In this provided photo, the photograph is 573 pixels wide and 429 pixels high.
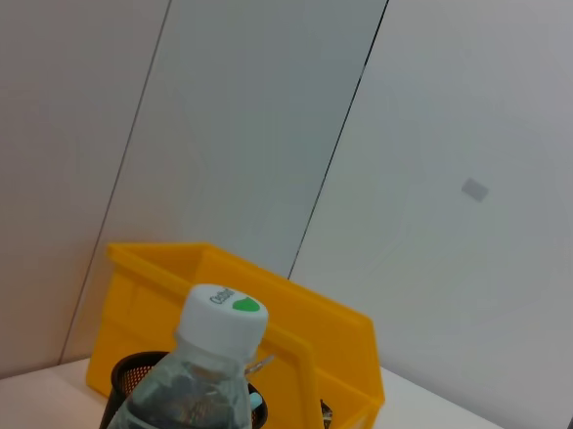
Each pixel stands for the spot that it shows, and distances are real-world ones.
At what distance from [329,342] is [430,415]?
24.9cm

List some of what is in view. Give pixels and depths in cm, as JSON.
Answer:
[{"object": "bottle", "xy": [209, 378], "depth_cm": 22.1}, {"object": "yellow trash can", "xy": [309, 349], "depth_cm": 39.5}]

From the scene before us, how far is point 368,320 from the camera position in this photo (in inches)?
20.42

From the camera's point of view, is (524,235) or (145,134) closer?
(145,134)

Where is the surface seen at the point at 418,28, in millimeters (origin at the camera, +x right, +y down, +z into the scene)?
(177, -251, 815)

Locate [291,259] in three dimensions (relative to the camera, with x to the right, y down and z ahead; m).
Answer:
(0.008, 0.066, 0.874)

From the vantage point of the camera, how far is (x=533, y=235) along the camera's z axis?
2.505 ft

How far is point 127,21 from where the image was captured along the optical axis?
17.39 inches

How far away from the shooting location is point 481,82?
78.5 cm

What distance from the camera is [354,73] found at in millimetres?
823

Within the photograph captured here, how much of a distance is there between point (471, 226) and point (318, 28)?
325 mm

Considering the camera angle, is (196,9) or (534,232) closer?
(196,9)

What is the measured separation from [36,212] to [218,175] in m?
0.221

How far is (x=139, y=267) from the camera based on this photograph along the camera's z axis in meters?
0.450

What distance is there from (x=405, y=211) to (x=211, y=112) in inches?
14.08

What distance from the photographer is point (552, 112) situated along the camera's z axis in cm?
75.4

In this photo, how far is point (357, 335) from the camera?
518 mm

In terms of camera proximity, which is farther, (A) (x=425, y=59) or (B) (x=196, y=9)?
(A) (x=425, y=59)
